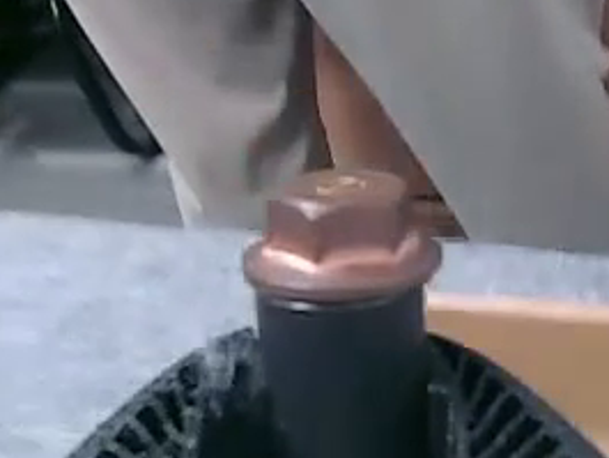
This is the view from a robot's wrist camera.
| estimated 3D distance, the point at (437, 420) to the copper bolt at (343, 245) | 0.024m |
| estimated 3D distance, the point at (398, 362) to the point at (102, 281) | 0.299m |
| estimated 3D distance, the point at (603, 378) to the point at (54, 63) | 1.648m |
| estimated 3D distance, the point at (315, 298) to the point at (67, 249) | 0.326m |
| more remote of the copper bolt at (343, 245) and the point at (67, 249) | The point at (67, 249) |
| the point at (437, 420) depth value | 0.121m |
